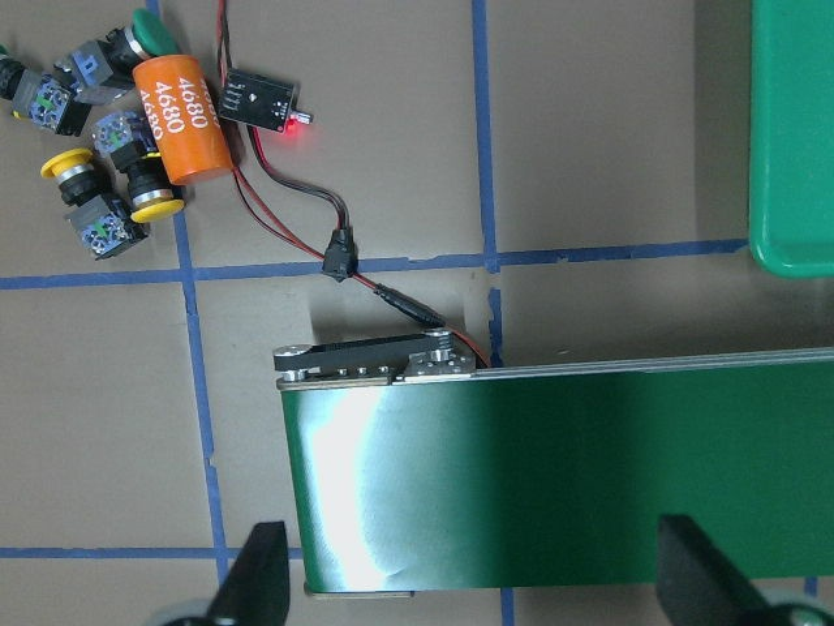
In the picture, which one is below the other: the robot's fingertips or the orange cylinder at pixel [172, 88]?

The robot's fingertips

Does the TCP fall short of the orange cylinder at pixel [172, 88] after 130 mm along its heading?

Yes

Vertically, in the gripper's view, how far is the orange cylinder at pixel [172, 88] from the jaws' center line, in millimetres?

up 188

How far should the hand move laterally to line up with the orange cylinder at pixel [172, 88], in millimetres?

left 186

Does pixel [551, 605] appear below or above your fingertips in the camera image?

Below

